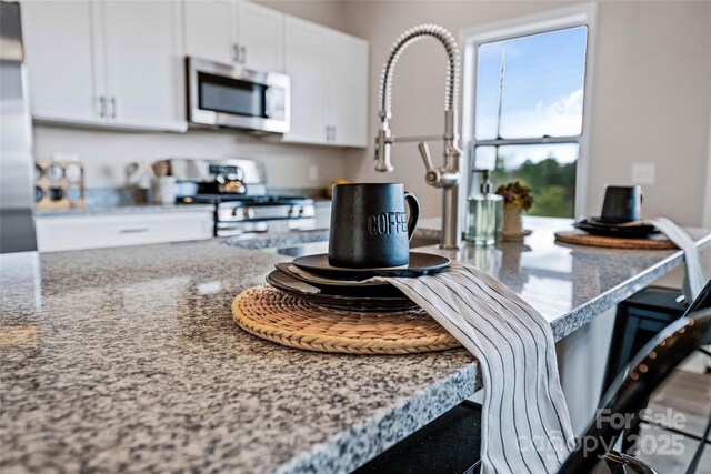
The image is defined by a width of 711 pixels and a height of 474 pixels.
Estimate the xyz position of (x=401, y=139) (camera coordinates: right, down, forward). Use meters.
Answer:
(0.14, -0.31, 1.53)

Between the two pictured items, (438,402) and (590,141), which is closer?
(438,402)

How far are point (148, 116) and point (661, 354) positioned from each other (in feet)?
10.4

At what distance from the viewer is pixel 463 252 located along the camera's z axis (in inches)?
48.9

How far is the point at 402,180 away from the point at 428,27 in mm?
3067

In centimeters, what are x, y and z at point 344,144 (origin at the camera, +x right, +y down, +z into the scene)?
(-9, -81, 430)

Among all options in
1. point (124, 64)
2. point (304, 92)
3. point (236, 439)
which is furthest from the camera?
point (304, 92)

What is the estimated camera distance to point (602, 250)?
4.22ft

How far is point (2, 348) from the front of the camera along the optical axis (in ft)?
1.63

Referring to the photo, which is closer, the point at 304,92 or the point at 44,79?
the point at 44,79

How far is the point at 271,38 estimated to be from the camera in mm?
3666

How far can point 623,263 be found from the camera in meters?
1.09

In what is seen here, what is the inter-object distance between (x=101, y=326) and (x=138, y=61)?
2869mm

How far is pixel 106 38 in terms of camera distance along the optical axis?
284cm

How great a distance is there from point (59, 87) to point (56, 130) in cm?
41

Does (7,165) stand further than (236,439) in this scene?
Yes

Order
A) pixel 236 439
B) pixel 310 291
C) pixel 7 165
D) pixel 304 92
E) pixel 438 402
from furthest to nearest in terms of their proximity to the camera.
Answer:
pixel 304 92 → pixel 7 165 → pixel 310 291 → pixel 438 402 → pixel 236 439

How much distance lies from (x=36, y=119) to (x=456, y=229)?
101 inches

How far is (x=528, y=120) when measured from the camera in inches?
143

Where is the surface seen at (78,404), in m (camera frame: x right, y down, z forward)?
(-0.21, 0.13, 0.37)

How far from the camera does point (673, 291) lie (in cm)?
174

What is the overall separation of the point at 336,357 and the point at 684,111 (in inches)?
126

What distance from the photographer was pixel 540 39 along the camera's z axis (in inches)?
139
